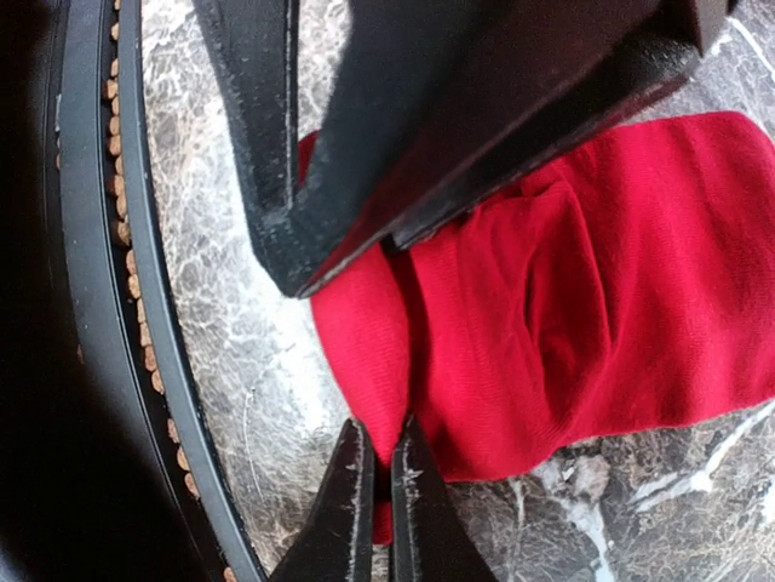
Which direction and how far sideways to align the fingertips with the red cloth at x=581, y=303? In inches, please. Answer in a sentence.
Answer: Laterally, the red cloth at x=581, y=303 lies away from the gripper tips by 1.9 in to the right.
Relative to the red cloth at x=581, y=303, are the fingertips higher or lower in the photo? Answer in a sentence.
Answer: In the photo, the fingertips appear lower than the red cloth at x=581, y=303.
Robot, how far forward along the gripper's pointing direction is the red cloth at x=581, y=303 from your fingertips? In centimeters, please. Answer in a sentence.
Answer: To be level with the red cloth at x=581, y=303, the gripper must still advance 2.6 cm.
